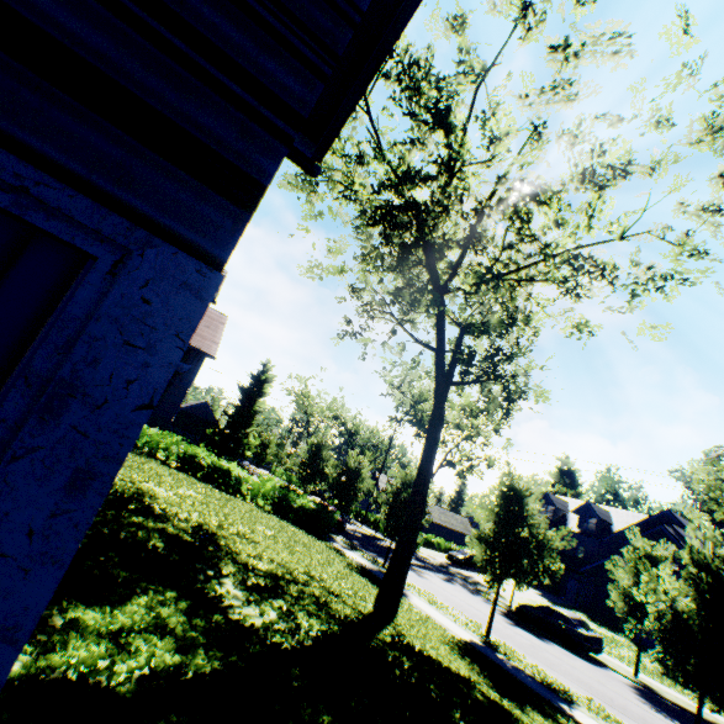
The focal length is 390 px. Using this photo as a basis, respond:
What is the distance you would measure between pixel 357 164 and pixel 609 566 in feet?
81.8

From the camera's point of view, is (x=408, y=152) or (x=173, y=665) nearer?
(x=173, y=665)

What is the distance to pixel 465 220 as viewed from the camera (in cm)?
1237

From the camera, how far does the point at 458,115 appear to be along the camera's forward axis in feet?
40.4

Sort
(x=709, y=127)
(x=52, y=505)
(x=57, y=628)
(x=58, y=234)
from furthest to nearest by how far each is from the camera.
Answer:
(x=709, y=127) > (x=57, y=628) > (x=58, y=234) > (x=52, y=505)

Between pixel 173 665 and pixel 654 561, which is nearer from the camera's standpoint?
pixel 173 665

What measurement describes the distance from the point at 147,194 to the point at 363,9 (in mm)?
923

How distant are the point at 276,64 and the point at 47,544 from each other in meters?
1.24

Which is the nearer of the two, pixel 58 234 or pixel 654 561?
pixel 58 234

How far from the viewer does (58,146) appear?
0.81m

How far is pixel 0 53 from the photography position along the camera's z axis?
78 cm

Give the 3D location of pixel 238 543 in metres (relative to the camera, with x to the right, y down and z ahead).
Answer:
(-3.45, 5.09, 11.02)

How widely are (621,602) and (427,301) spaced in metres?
19.6

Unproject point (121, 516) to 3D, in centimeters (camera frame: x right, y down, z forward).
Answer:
(-510, 328, 836)

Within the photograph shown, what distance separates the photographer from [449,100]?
1323 centimetres

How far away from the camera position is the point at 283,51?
1079mm

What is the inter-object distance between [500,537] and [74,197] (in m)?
18.8

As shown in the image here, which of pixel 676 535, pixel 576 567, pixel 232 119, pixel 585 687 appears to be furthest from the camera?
pixel 576 567

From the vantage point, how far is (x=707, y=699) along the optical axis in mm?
10883

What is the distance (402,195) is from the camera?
14.2m

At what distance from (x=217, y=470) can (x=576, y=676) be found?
20.0 meters

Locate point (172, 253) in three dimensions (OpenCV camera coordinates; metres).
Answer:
(-0.42, -0.24, 0.89)

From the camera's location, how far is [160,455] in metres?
22.7
